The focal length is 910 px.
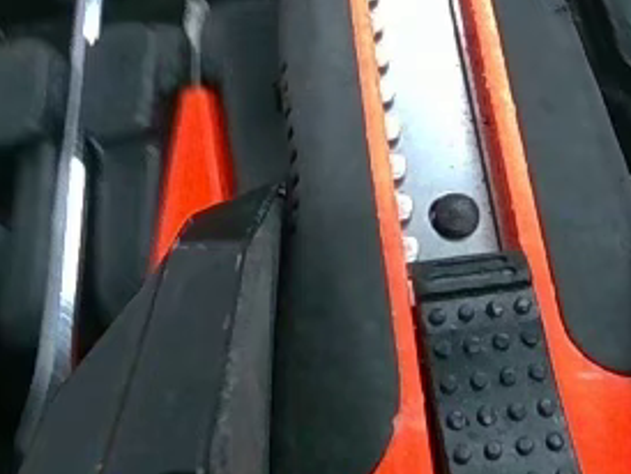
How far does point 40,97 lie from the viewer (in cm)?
14.1

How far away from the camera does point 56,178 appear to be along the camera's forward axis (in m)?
0.14

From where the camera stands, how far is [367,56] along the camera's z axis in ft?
0.34

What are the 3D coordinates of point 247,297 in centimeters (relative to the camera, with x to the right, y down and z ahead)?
(-0.6, 0.5, 8.0)

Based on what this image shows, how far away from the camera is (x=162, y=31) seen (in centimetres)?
14.2

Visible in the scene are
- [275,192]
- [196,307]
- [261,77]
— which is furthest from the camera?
[261,77]

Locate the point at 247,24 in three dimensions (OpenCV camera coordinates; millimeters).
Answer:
(-10, -32, 137)

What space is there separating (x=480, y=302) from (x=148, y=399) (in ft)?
0.12

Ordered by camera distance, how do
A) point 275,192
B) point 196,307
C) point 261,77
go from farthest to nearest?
point 261,77 > point 275,192 > point 196,307

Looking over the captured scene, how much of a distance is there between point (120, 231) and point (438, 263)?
0.06m

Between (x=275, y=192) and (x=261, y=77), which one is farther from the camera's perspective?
(x=261, y=77)

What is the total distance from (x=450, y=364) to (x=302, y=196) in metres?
0.02

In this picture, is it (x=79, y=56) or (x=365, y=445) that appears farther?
(x=79, y=56)

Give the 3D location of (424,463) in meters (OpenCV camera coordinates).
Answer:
(0.010, 0.020, 0.081)

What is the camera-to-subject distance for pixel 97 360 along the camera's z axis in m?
0.07

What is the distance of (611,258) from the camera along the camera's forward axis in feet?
0.30

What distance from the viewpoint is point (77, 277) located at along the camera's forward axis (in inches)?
5.13

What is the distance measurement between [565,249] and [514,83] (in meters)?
0.02

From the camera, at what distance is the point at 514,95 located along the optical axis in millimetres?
100

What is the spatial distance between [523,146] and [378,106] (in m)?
0.02

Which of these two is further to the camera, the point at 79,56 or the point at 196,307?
the point at 79,56

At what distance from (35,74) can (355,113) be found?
0.07m

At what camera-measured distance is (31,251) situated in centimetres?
13.3
